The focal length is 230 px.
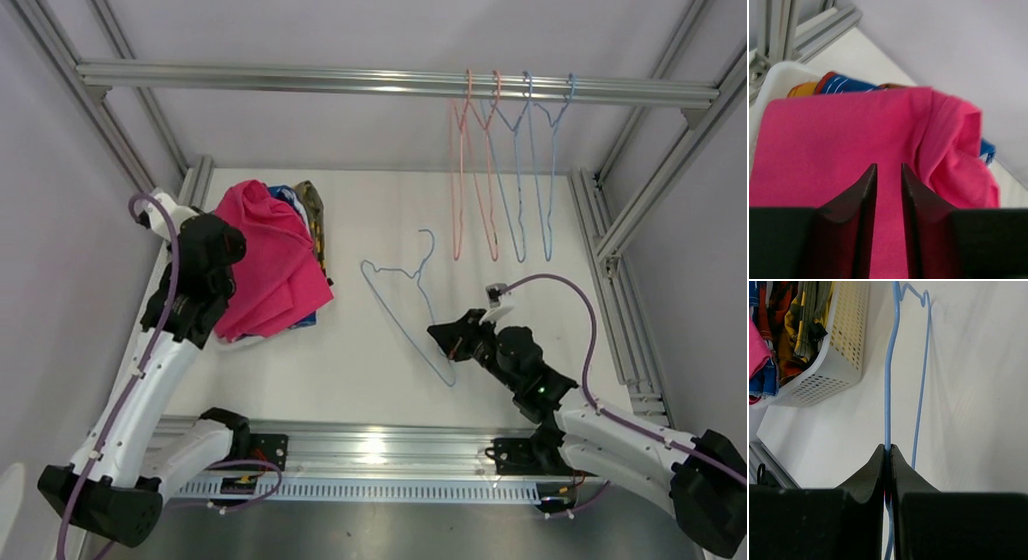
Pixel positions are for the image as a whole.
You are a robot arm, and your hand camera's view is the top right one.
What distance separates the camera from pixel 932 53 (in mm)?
573

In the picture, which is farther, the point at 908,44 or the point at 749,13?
the point at 908,44

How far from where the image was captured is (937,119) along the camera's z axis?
202 mm

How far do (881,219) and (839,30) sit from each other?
48.8cm

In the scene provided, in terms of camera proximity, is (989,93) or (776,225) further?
(989,93)

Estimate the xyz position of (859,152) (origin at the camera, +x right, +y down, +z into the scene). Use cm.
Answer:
(-3.0, 1.4, 23.7)

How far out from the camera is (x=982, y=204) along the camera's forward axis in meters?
0.19

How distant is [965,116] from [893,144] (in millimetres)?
75

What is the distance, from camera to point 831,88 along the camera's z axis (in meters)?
0.31

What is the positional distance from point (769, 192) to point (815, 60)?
1.201 ft

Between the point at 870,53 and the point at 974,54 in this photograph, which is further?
the point at 870,53

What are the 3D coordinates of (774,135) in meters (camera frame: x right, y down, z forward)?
(-0.129, -0.004, 0.257)

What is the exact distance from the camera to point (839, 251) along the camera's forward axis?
0.172ft

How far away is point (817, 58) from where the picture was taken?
524 millimetres

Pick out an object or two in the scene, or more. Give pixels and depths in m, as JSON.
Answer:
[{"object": "pink cloth", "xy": [848, 134], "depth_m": 0.241}]

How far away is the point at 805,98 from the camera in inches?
10.51

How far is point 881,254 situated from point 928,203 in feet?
0.52

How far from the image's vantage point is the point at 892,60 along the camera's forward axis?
0.64 metres
